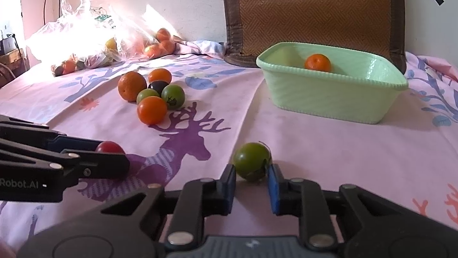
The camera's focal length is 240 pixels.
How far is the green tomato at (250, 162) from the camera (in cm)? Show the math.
Actual size ≈ 2.6 cm
Endpoints: (244, 178), (259, 142)
Apparent size = sqrt((259 - 244)^2 + (178 - 142)^2) = 39 px
Depth = focal length * actual size / apparent size = 240 * 2.6 / 39 = 16.0 cm
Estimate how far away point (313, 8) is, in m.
0.44
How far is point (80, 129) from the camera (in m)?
0.22
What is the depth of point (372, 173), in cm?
17.4
